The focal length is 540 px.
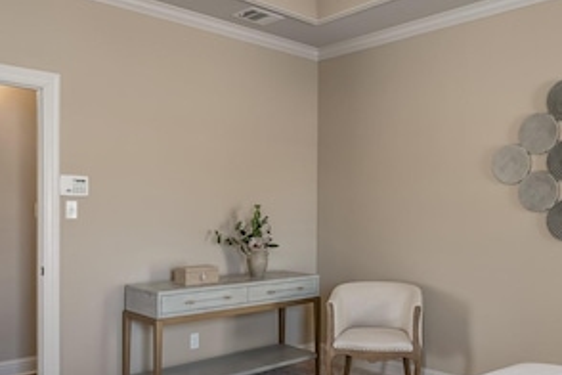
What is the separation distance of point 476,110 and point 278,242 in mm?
1879

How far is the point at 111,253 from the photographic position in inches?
143

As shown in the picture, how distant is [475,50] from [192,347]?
2.94 meters

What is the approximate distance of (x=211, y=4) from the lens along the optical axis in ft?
12.6

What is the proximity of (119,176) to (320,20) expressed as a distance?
1.84 m

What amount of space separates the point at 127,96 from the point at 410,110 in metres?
2.04

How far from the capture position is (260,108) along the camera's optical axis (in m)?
4.44

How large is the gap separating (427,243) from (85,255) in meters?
2.38

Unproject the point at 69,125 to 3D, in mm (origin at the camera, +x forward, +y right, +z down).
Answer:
(3508, -1311, -378)

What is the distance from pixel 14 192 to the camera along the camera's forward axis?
4.41 meters

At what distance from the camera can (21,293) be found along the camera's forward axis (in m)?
4.41

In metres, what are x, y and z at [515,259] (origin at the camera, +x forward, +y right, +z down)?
(3.39, 1.55, 0.48)

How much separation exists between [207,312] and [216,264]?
0.71m

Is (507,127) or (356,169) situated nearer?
(507,127)

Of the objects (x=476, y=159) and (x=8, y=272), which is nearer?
(x=476, y=159)

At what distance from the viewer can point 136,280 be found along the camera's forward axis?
3.74 m

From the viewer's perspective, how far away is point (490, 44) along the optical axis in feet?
11.8

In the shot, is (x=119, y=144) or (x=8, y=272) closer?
(x=119, y=144)

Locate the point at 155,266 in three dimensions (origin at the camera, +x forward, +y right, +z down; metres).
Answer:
(3.83, -0.87, 0.57)

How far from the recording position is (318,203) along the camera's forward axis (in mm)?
4765

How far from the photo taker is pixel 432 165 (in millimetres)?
3891
